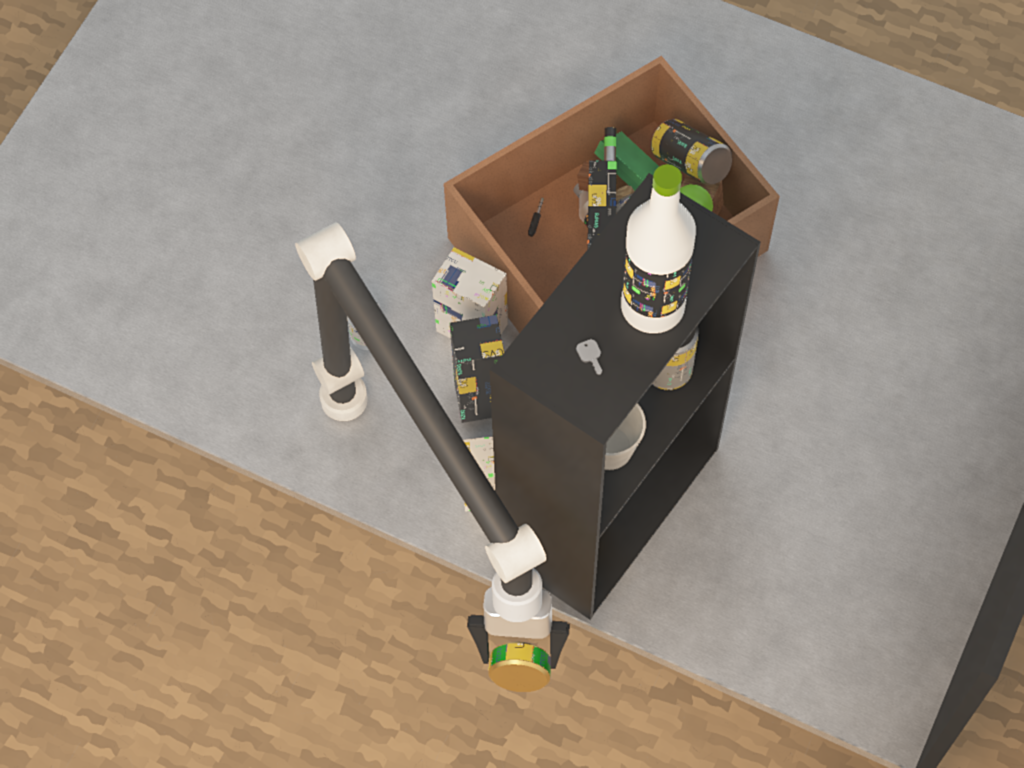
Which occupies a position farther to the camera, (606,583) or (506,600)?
(606,583)

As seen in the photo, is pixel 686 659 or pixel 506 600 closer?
pixel 506 600

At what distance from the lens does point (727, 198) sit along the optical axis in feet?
10.719

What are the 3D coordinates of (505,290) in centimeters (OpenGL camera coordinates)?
(-1.0, 13.8, -310.5)

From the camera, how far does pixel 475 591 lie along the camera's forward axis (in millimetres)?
3683

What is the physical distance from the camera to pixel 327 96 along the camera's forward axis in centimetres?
339.0

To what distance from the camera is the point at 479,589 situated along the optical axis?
12.089ft

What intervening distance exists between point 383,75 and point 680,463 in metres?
0.825

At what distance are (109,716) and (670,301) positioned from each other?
1607 millimetres

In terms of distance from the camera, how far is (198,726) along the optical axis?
141.20 inches

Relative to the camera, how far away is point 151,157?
3.345 meters

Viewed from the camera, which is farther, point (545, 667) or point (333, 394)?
point (333, 394)

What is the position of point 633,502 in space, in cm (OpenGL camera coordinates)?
(17.9, -17.4, -308.4)

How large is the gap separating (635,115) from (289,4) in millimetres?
619

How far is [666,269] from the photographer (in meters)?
2.345

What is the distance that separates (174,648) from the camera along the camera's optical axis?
364.5cm

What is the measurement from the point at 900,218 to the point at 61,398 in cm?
156.7
